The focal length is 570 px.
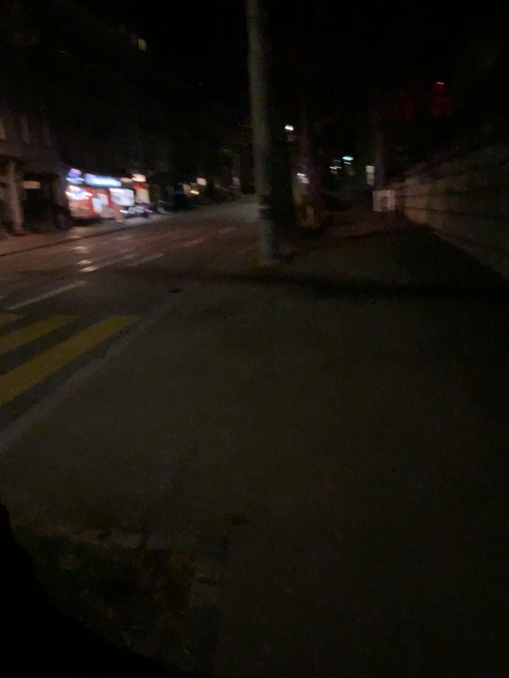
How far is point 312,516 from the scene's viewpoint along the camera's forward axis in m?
2.68

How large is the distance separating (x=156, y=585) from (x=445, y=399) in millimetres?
2508

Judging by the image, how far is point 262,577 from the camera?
226cm

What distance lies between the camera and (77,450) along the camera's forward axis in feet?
12.6

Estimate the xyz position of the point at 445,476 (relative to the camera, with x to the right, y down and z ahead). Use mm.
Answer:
(984, 745, 2906)

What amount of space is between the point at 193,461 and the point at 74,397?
1.99 m

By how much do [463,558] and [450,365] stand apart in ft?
8.79

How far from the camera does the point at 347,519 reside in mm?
2627

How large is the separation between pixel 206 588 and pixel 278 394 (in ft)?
7.58

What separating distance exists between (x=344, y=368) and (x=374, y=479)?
2056 mm

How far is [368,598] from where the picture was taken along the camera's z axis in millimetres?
2084

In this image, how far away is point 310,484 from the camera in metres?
2.99

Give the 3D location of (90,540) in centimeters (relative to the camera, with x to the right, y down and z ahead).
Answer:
(-73, 94, 255)

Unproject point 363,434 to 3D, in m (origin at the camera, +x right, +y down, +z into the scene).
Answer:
(0.69, 0.65, 3.56)

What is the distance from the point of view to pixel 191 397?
4.57m

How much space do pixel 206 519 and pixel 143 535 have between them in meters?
0.31

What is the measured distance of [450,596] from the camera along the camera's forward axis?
2057 millimetres

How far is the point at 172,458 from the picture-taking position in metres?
3.47
